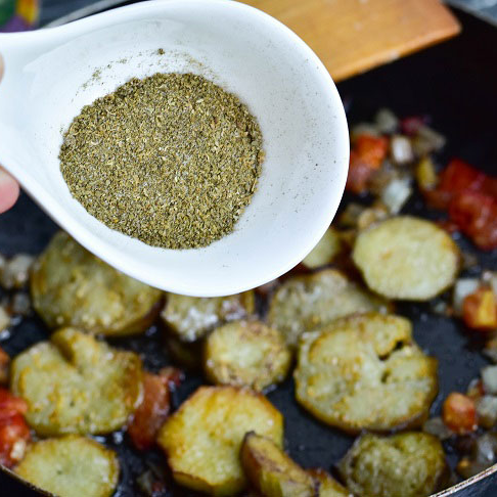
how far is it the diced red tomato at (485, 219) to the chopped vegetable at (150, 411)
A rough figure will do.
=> 14 cm
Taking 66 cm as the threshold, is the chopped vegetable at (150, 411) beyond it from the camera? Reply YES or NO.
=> NO
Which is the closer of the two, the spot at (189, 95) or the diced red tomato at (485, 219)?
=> the spot at (189, 95)
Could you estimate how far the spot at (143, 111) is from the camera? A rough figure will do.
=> 33 cm
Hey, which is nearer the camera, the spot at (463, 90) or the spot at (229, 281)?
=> the spot at (229, 281)
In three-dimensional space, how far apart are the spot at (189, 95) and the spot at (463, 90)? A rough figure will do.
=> 15 cm
